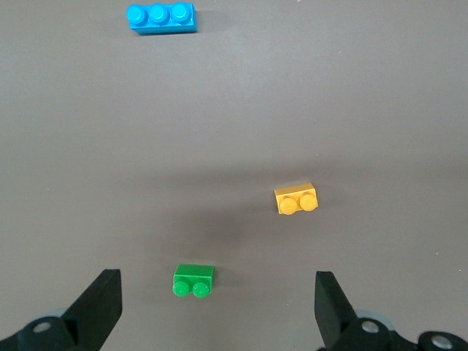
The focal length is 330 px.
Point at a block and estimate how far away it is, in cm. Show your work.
Position in the image: (293, 199)
Endpoints: (277, 203), (316, 195)
Apparent span = √((316 − 277)² + (203 − 195)²) = 40 px
Actual span ≈ 6.1 cm
Depth = focal length × actual span / apparent span = 330 × 6.1 / 40 = 50.3 cm
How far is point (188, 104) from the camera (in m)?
0.532
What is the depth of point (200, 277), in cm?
54.1
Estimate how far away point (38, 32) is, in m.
0.516
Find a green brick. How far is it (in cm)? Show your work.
Position in the image: (191, 278)
Endpoints: (173, 279), (211, 282)
Apparent span = √((211 − 173)² + (282 − 279)²) = 38 px
Actual span ≈ 6.3 cm
Depth = focal length × actual span / apparent span = 330 × 6.3 / 38 = 54.7 cm
